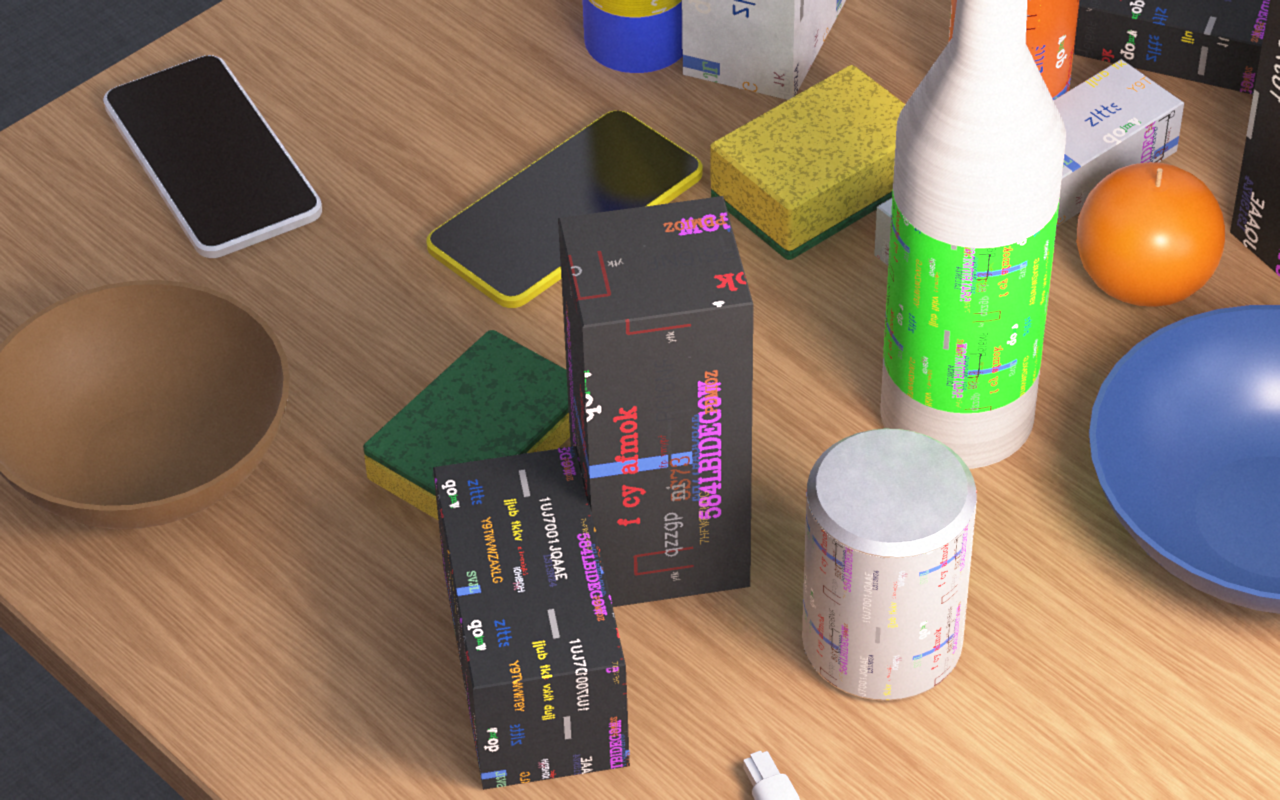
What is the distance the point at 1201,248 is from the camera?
1489 mm

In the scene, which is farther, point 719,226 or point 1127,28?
point 1127,28

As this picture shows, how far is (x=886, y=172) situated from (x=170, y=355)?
0.382m

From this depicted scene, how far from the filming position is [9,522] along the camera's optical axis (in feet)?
4.751

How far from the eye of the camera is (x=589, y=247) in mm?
1296

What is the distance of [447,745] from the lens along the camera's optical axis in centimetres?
135.3

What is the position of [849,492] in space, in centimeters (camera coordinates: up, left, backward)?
(-4.0, -9.1, -130.5)

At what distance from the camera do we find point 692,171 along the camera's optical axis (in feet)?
5.233

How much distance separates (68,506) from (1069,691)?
0.468 meters

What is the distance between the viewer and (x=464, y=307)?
60.67 inches

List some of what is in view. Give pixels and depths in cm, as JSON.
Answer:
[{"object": "sponge", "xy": [471, 418], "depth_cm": 145.5}, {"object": "box", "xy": [532, 618], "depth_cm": 130.5}]

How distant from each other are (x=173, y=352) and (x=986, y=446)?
1.332ft

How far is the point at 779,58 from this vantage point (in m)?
1.624

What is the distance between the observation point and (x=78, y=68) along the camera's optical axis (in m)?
2.950

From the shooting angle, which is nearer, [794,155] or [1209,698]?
[1209,698]

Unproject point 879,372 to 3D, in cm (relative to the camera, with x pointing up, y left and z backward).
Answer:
(1.4, -12.0, -150.4)

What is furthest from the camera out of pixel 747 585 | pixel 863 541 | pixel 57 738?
pixel 57 738

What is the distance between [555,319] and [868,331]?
0.160m
